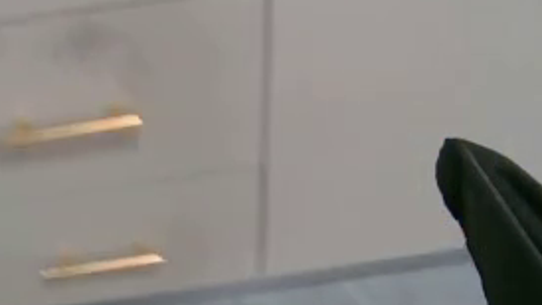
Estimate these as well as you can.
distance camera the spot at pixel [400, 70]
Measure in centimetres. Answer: 74.3 centimetres.
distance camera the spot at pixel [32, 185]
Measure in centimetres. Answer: 71.4 centimetres.
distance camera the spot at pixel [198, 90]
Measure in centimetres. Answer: 68.3 centimetres.
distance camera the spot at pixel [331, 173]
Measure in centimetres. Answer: 83.6 centimetres.
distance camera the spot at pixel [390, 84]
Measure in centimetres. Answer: 75.3 centimetres.
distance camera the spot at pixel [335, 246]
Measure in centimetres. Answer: 95.2 centimetres.
